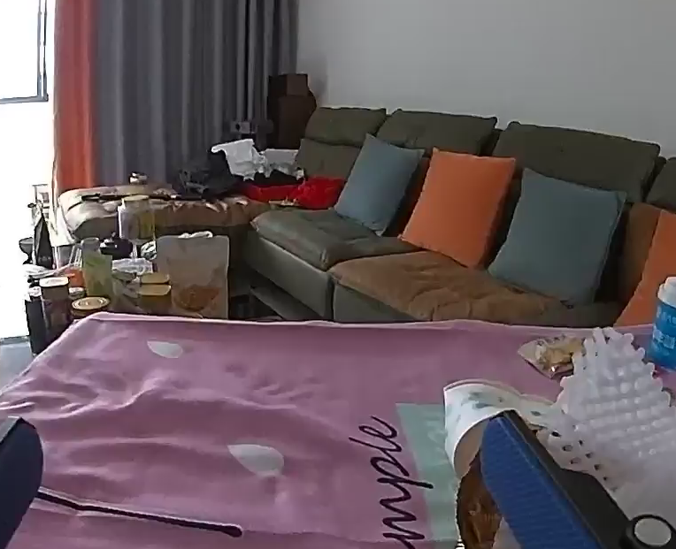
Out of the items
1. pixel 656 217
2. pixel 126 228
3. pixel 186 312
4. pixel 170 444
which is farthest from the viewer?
pixel 126 228

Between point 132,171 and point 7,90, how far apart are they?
1.108m

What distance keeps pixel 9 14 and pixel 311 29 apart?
7.162 feet

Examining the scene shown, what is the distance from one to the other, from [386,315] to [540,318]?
18.38 inches

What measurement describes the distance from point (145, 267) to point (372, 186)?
139.9 centimetres

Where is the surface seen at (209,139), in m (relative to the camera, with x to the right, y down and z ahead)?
(-0.920, -0.986, 3.791)

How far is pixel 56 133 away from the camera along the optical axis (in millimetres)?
3188

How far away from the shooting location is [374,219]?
91.93 inches

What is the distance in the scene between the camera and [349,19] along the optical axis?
323.1 centimetres

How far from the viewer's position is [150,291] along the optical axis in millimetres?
1095

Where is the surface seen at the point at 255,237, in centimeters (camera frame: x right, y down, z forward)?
(-36.8, -16.7, 241.7)

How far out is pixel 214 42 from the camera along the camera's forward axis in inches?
142.07

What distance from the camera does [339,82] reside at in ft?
11.308

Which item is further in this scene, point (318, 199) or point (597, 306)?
point (318, 199)

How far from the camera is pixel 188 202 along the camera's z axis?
2.432 m

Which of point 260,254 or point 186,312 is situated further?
point 260,254

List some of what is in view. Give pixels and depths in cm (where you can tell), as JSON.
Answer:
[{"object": "cluttered coffee table", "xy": [124, 285], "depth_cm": 115.5}, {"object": "netting", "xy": [633, 425]}]

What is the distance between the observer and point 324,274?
196.8cm
